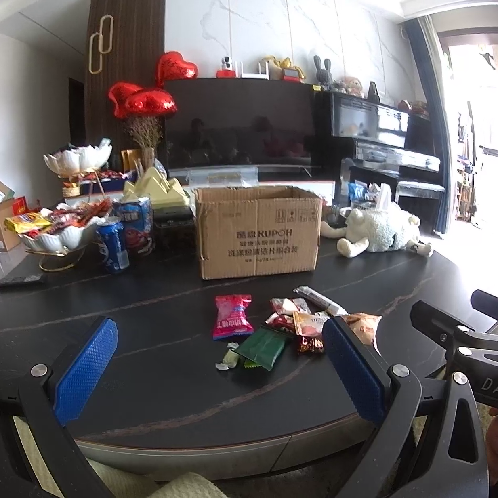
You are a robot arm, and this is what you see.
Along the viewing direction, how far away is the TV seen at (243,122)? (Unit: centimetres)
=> 169.7 centimetres.
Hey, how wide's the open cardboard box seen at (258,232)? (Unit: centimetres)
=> 22.9 centimetres.
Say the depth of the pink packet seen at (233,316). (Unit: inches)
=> 13.6 inches.
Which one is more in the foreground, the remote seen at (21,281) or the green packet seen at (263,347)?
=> The green packet.
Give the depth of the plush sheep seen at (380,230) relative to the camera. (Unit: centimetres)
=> 52.6 centimetres.
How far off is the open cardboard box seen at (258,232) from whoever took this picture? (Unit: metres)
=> 0.435 metres.
